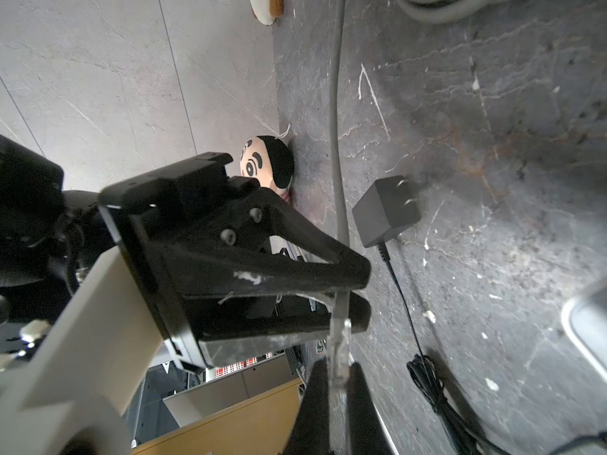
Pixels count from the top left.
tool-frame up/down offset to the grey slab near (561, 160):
0.065 m up
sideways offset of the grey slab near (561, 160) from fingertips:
0.087 m to the right
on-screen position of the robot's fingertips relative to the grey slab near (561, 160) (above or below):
below
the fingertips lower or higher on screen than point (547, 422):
higher
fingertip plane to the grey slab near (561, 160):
0.036 m
